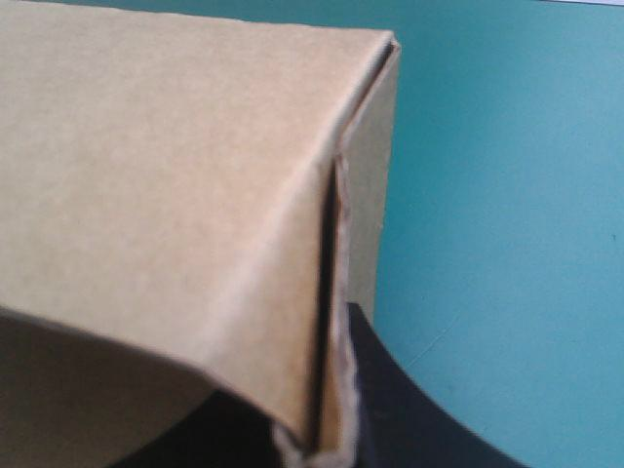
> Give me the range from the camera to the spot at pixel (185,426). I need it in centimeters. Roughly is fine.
7cm from the camera.
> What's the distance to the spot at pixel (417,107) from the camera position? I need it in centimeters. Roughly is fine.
Its depth is about 34cm.
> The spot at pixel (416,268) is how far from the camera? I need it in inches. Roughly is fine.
10in, roughly.
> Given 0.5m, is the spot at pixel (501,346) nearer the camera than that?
yes
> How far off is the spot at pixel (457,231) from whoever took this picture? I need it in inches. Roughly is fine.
Roughly 11in.
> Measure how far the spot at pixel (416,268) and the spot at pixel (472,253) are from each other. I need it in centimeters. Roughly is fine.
My estimate is 3cm.
